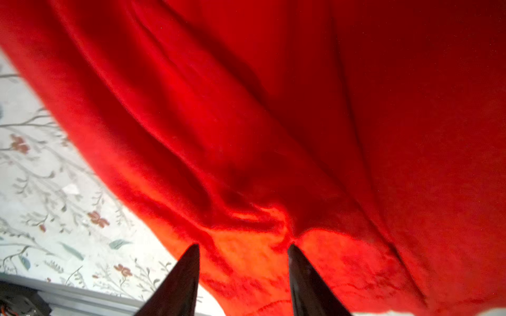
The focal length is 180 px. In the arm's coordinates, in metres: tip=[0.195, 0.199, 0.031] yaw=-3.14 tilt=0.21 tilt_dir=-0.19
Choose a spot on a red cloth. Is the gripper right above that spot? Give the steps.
Red cloth: pixel (269, 123)
Where the gripper would land: (248, 231)
Offset right in the image ≈ 0.009 m
Offset up in the image ≈ 0.062 m
Image right, in the arm's axes = (cos(yaw), sin(yaw)) = (cos(-3.14), sin(-3.14)) = (-1.000, -0.002)
Image up, in the arm's axes = (-sin(yaw), cos(yaw)) = (0.002, -1.000)
Move = offset right · image right + offset up · image up = 0.009 · (-1.000, -0.002) + 0.062 · (0.002, -1.000) = (-0.009, -0.062) m
New position = tip + move = (0.195, 0.199) + (-0.009, -0.062) = (0.186, 0.137) m
Distance to move = √((-0.009)² + (-0.062)²) = 0.063 m
Lined up (within 0.02 m)? 0.063 ≥ 0.02, so no
